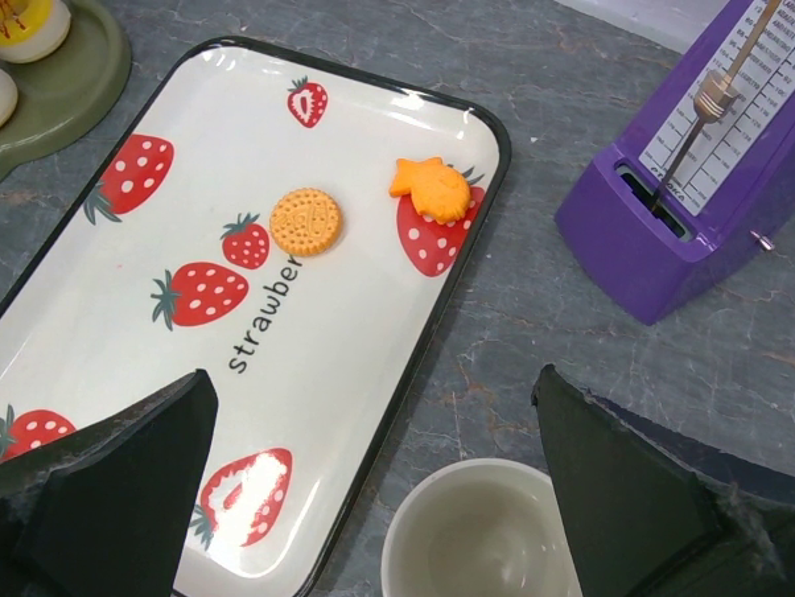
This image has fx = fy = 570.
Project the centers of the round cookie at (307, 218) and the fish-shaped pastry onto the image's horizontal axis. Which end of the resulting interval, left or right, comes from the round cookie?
left
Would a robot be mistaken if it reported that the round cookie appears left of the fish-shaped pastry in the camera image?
no
